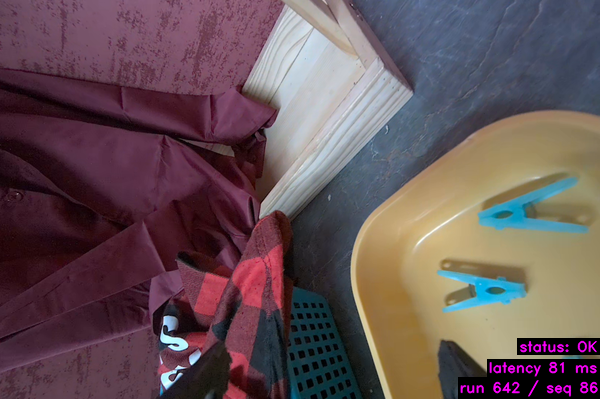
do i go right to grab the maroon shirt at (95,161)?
no

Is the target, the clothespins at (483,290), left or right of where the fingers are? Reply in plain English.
Right.

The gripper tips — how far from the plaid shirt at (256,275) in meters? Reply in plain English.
0.113m in a straight line.

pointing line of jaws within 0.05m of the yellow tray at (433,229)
no

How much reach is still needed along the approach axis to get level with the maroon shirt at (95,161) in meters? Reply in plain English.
0.277m.

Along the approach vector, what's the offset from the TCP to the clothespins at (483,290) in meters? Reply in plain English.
That'd be 0.071m.

